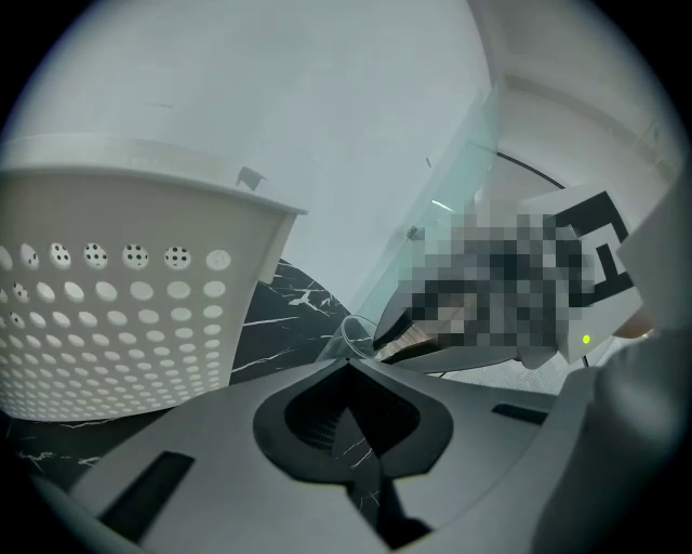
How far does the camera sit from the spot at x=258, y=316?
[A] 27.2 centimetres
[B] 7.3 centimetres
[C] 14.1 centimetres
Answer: A
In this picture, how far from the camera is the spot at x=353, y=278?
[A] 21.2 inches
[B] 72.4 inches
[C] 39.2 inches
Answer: C
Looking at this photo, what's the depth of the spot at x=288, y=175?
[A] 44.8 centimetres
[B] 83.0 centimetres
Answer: A
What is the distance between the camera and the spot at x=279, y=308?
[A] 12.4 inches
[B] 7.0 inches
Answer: A
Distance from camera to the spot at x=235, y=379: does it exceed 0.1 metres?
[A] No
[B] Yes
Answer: B
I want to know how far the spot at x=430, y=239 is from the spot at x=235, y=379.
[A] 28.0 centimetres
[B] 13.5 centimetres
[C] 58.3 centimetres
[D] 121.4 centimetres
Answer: D
